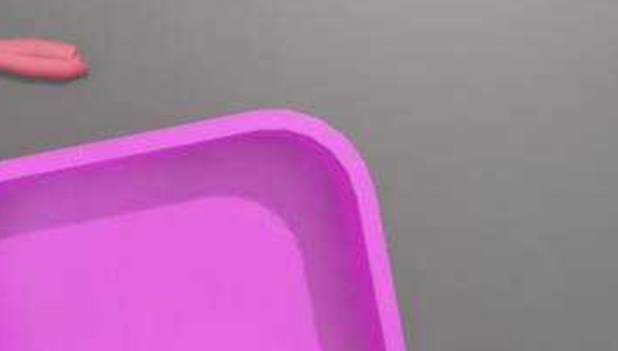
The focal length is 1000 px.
> distance from camera to the spot at [344, 269] (cm)?
Roughly 27.1 centimetres from the viewpoint.
> Depth to the spot at [283, 236], please. Answer in cm.
That's 26.9 centimetres.
> I'd like the distance from the camera to the spot at [151, 79]. Answer in cm.
Roughly 26.9 centimetres.
> Between the spot at [260, 294] and the spot at [344, 269], how far is it (cm)?
roughly 2.4 centimetres
> From this vantage point, how far off is the spot at [260, 294] (cm)?
Maybe 26.8 centimetres.
> Depth estimate for the spot at [185, 255], please. Answer in cm.
I'd estimate 26.6 centimetres.
> Roughly how far is the spot at [185, 255] from the spot at [283, 236] in the actual scene (cm)?
roughly 2.7 centimetres
> Estimate the distance between the camera and the spot at [313, 170]. Answer in cm.
Estimated at 27.0 centimetres.
